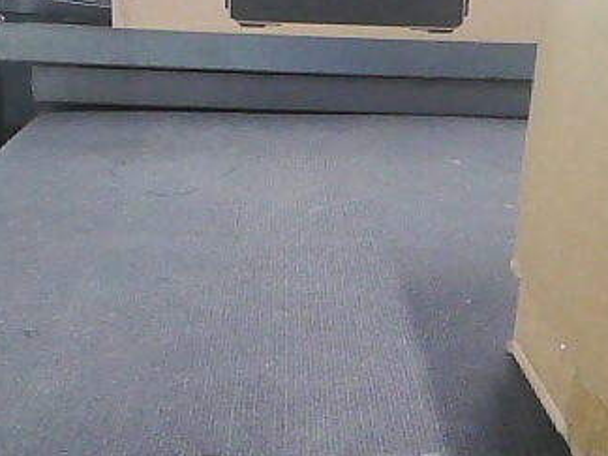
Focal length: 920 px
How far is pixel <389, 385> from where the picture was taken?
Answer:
Estimated at 0.451 m.
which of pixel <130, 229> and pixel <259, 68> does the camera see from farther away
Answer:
Pixel <259, 68>, I'd say.
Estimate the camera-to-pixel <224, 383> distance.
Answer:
Looks like 0.449 m.
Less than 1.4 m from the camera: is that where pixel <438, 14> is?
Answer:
Yes.
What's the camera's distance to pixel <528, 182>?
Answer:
0.445 m or so.
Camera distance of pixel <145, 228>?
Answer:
0.649 m from the camera.
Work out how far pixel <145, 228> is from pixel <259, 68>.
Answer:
I get 0.328 m.
